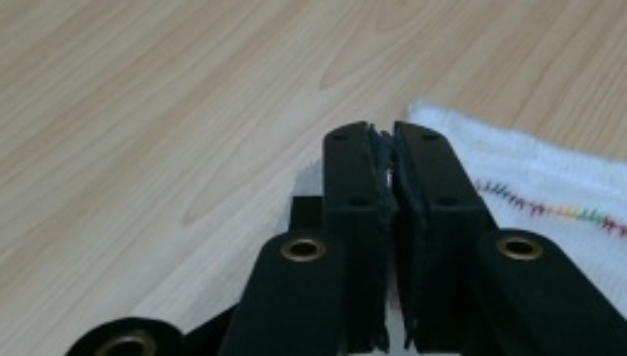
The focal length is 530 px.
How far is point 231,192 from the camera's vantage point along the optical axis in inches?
7.58

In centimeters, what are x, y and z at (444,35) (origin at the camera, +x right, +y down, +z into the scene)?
(5.6, -6.1, 22.2)

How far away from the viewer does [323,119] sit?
0.205 meters

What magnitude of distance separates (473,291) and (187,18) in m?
0.200

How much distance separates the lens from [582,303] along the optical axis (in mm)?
63

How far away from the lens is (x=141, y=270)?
0.592 ft

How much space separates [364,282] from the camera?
0.284 feet

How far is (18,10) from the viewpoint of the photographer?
0.246 meters

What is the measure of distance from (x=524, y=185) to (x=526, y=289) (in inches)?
5.09

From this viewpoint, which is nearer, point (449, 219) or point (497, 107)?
point (449, 219)

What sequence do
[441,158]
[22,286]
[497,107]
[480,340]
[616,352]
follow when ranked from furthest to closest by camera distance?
1. [497,107]
2. [22,286]
3. [441,158]
4. [480,340]
5. [616,352]

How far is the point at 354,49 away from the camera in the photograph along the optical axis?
0.222 metres

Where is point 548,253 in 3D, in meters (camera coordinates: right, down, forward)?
(0.034, 0.011, 0.074)

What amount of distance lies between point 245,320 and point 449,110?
0.522ft

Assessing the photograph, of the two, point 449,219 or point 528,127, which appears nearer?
point 449,219

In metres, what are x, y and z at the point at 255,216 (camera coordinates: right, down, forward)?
(-0.020, 0.014, 0.187)

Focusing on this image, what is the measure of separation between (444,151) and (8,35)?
0.218 metres

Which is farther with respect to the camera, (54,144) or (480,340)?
(54,144)

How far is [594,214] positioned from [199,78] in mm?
161

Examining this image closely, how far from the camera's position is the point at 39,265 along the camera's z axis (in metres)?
0.184

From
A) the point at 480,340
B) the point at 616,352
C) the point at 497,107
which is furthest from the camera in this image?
the point at 497,107

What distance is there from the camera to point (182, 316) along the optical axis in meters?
0.172

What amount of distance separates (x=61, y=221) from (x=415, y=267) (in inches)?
5.88
